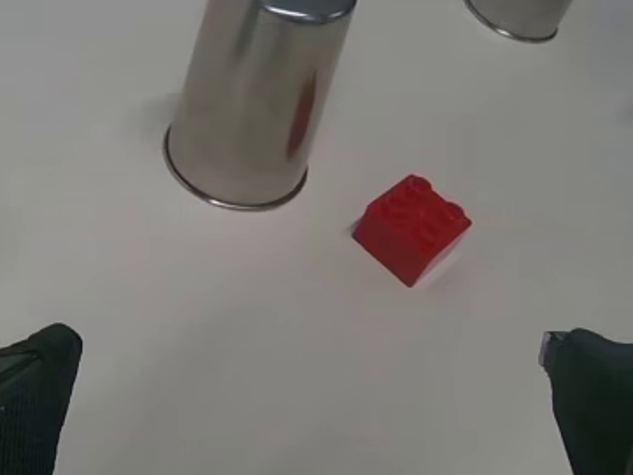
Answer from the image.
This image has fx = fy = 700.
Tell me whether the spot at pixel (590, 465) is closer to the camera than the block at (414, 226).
yes
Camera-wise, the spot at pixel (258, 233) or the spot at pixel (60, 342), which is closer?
the spot at pixel (60, 342)
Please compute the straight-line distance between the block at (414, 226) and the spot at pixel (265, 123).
approximately 2.7 in
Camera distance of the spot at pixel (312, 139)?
approximately 11.0 in
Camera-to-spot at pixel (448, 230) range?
approximately 10.6 in
